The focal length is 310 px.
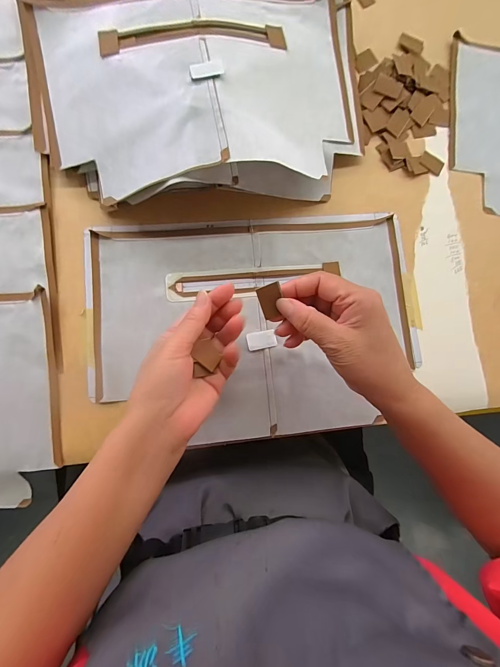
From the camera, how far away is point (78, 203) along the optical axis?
34.6cm

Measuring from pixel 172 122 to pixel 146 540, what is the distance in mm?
410

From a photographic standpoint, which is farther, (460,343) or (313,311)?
(460,343)

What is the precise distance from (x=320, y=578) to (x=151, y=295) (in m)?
0.291

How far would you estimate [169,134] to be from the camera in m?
0.310

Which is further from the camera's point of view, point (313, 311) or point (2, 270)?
point (2, 270)

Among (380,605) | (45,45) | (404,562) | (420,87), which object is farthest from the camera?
(420,87)

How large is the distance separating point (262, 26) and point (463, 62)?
0.269m

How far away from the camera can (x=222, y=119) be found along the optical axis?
300 mm

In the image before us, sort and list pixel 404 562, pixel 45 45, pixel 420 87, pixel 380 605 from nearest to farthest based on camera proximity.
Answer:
pixel 380 605 < pixel 404 562 < pixel 45 45 < pixel 420 87

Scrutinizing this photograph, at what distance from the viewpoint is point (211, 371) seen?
0.930 feet

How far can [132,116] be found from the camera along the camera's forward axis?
0.318 meters

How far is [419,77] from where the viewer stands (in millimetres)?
389

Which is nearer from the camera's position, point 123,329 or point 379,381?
point 379,381

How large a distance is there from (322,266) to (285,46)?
0.249 m

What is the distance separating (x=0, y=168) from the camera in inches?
13.23

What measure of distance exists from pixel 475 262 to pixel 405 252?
0.276 feet

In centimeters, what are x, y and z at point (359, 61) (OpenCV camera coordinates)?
(13.8, -34.2, 39.1)

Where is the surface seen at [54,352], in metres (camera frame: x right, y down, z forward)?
(-0.206, 0.020, 0.327)

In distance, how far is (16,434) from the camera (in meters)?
0.318

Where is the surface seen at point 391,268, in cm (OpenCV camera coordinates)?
(17.0, -7.8, 37.2)

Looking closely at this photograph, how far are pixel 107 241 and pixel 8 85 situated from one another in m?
0.206

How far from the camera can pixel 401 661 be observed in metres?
0.155
